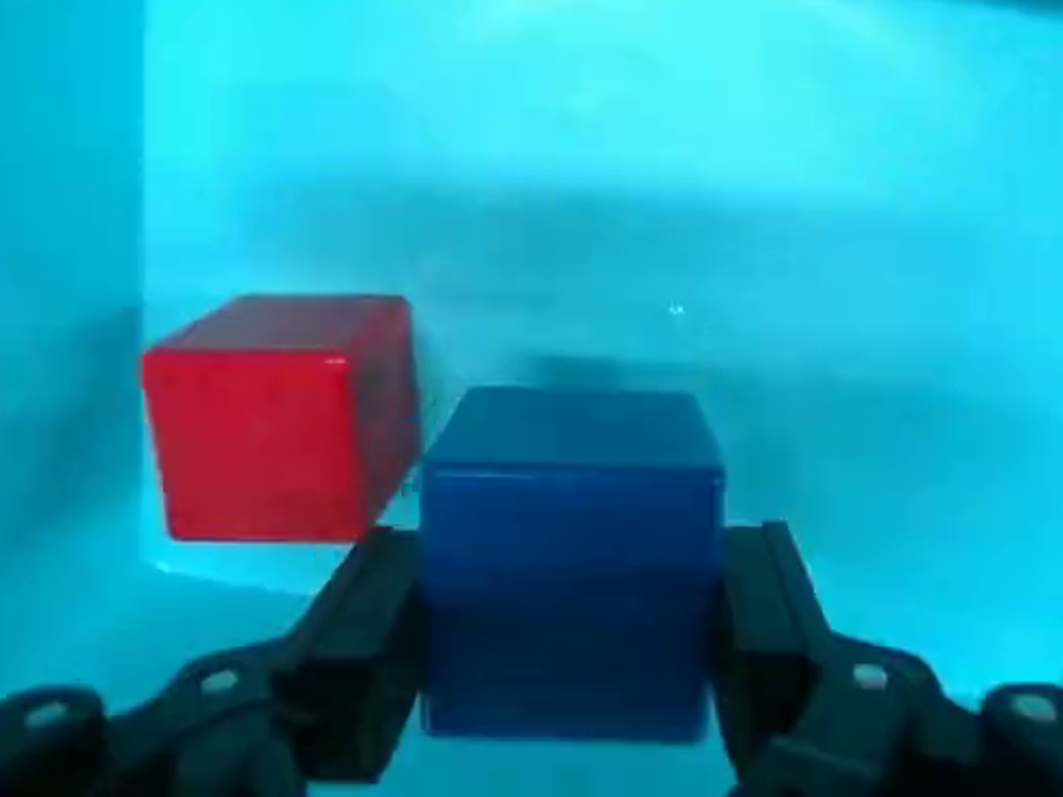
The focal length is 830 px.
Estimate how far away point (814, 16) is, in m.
0.211
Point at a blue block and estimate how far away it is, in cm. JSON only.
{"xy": [570, 566], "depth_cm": 12.0}
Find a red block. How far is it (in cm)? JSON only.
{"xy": [286, 417], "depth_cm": 18.6}
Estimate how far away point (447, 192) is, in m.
0.224
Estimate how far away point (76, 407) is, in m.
0.213
